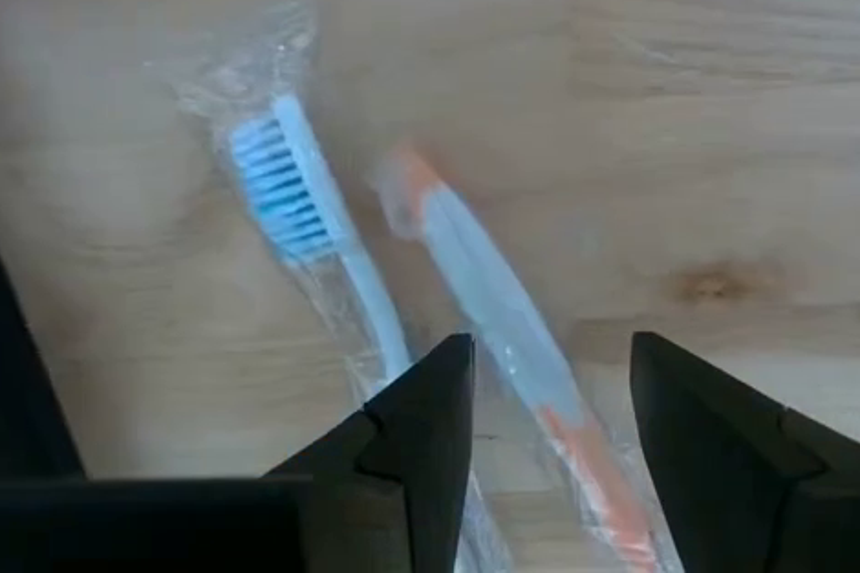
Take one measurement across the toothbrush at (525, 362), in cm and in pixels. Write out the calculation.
Actual size ≈ 1.4 cm
Opposite edges: (505, 376), (555, 342)
Size in the image = sqrt((555 - 505)^2 + (376 - 342)^2) = 60 px
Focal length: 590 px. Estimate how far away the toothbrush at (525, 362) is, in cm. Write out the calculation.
Distance = focal length * actual size / size in the image = 590 * 1.4 / 60 = 13.8 cm
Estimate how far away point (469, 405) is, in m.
0.094
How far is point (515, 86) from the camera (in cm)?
11.6
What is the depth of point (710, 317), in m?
0.131
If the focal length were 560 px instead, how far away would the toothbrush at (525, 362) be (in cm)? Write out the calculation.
Distance = focal length * actual size / size in the image = 560 * 1.4 / 60 = 13.1 cm
